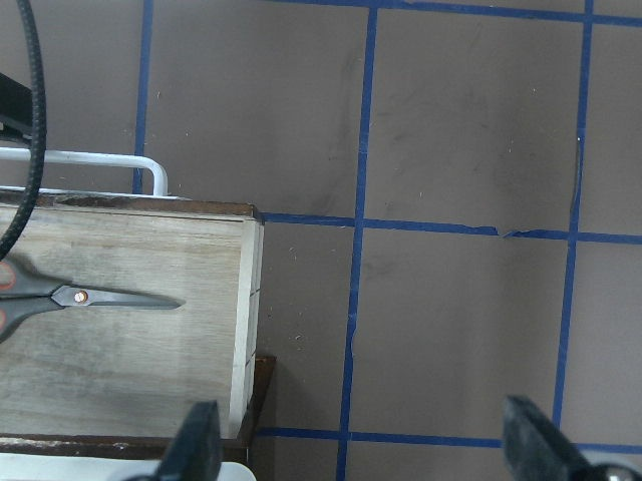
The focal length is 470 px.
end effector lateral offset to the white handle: Left by 10.3 inches.
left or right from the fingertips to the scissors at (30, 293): Left.
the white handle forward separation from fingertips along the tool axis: 8.4 inches.
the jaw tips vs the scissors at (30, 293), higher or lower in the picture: Lower.
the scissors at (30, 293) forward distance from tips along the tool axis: 8.6 inches.
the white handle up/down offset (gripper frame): Up by 4.2 inches.
